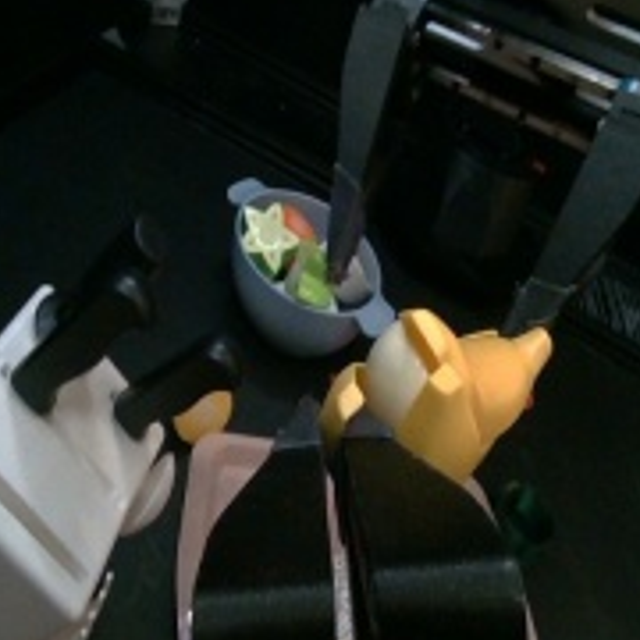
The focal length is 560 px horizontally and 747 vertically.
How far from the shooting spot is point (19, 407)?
0.177 m

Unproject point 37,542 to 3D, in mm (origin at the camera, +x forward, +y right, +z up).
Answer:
(168, -87, -51)

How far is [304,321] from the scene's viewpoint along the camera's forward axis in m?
0.407

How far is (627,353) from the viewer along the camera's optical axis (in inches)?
25.08

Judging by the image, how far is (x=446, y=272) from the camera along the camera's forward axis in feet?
1.956

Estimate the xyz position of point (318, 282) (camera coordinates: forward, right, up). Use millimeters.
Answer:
(411, -1, 20)

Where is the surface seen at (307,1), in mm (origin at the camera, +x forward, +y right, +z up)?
(734, -16, 311)

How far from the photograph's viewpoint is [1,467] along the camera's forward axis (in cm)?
16.6

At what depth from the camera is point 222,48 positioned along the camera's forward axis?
0.764 metres

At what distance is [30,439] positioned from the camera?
177mm

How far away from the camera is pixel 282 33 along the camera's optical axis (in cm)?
75.9

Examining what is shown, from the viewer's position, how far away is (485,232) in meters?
0.590
